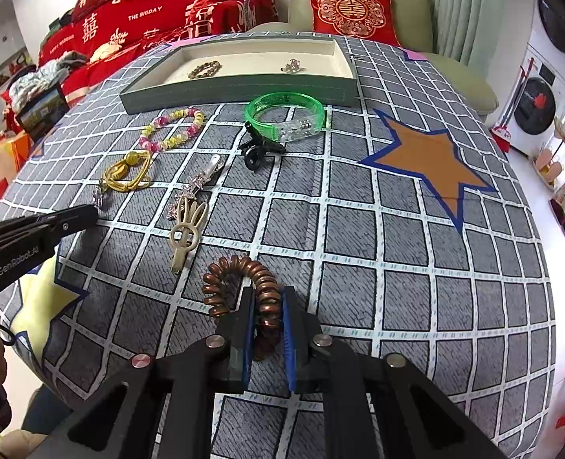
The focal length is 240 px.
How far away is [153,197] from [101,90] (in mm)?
415

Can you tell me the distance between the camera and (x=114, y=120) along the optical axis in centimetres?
24.6

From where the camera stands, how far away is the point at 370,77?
28.9 centimetres

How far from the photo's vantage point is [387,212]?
0.521 feet

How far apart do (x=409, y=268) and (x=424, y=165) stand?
0.108 metres

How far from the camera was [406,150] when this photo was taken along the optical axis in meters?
0.197

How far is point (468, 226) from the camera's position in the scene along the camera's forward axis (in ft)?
0.503

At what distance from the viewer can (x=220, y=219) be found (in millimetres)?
157

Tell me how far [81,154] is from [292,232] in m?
0.282

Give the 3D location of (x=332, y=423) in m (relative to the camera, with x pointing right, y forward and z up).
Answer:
(0.013, 0.045, -0.048)

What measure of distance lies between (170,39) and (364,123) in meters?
1.172

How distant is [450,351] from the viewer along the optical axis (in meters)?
0.107

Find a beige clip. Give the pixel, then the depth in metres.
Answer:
(186,233), 0.147 metres

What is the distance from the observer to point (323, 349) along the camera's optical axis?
0.074 metres

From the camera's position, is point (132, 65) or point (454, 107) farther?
point (132, 65)

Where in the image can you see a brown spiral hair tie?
(233, 280)

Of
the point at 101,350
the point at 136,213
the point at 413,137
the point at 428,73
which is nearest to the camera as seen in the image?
the point at 101,350

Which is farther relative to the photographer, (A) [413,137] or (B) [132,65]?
(B) [132,65]

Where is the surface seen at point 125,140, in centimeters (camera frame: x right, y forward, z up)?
(-17.4, 21.6, 10.1)
